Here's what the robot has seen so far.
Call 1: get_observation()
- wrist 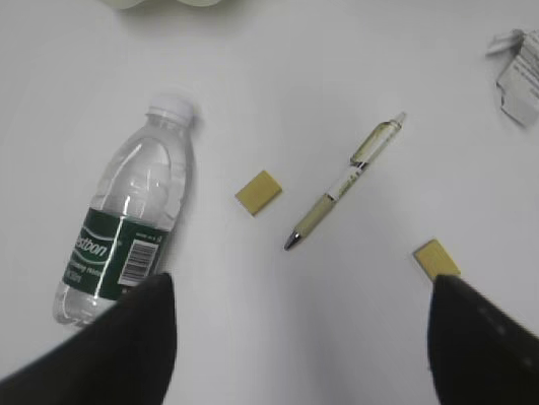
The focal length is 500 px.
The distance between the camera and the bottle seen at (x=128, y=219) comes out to 0.347 m.
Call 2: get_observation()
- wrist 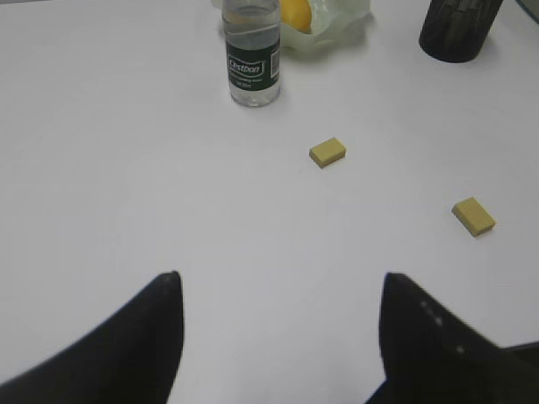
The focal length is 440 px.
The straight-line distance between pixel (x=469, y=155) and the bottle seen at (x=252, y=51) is 0.247 m.
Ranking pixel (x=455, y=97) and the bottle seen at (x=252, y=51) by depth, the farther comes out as pixel (x=455, y=97).
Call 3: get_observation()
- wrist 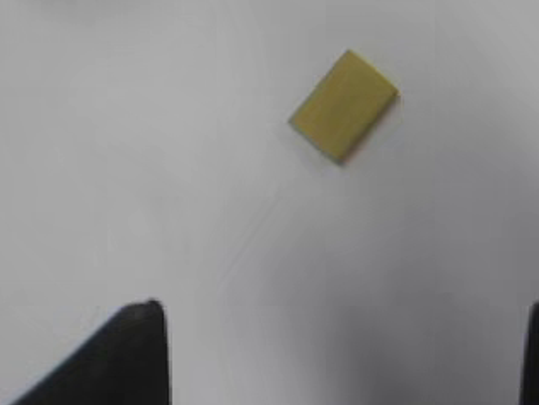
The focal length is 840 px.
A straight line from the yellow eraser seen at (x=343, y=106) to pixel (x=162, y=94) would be 0.061 m long.
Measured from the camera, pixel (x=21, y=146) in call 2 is 0.456 m away.
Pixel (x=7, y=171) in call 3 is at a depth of 0.285 m.
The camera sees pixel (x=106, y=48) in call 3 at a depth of 0.283 m.
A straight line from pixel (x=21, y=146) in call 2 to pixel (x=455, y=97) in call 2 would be 0.480 m long.
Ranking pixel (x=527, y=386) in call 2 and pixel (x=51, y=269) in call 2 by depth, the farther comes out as pixel (x=51, y=269) in call 2.
